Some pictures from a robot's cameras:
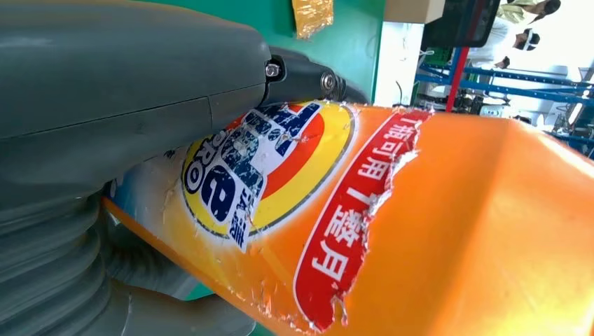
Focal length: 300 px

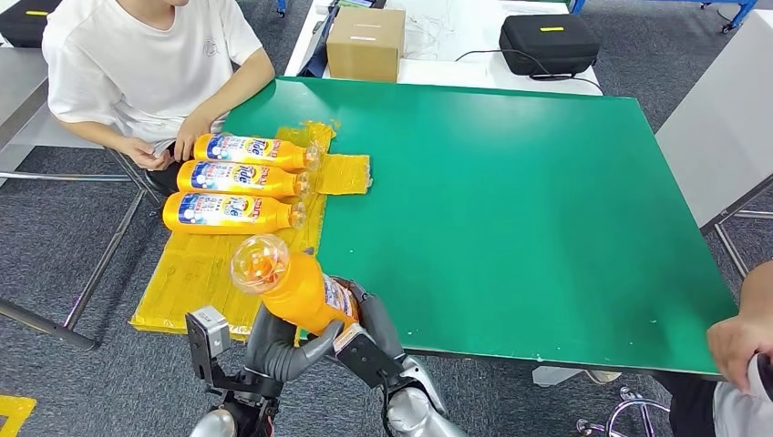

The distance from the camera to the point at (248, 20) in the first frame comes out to 41 cm.
